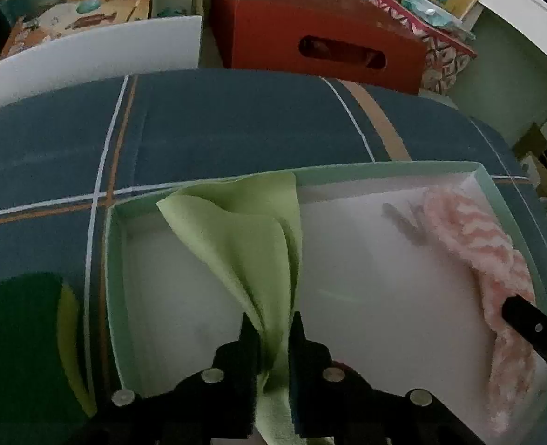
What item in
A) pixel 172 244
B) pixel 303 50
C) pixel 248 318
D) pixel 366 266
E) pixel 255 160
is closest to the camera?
pixel 248 318

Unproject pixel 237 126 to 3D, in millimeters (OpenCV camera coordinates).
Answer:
(-26, -72, 205)

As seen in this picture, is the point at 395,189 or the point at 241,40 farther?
the point at 241,40

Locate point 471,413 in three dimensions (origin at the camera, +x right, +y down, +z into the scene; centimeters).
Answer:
(13.3, 12.1, 12.3)

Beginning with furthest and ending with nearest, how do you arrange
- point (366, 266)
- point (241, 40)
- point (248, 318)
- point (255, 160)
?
point (241, 40)
point (255, 160)
point (366, 266)
point (248, 318)

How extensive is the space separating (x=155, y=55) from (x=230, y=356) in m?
0.302

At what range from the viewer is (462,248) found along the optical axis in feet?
0.505

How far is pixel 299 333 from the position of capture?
0.098 meters

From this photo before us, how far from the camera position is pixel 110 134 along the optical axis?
0.178 metres

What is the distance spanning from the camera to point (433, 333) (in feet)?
0.490

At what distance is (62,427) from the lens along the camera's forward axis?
2.24 inches

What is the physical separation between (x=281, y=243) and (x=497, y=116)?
1364 mm

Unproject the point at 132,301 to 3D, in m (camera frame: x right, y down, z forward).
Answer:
(-0.067, 0.037, 0.122)

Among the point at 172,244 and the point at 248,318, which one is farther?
the point at 172,244

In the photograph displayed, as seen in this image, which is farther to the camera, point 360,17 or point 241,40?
point 360,17

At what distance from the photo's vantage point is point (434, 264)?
17.5 cm

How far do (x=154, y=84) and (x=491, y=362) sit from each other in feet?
1.167

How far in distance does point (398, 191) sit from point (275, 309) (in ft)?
0.465

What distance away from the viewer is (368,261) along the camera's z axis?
0.541 feet

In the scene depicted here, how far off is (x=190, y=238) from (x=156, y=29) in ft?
0.829

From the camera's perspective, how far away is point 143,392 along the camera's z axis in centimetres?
10.0

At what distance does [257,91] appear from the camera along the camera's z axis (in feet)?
0.780

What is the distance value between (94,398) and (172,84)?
24.2 cm
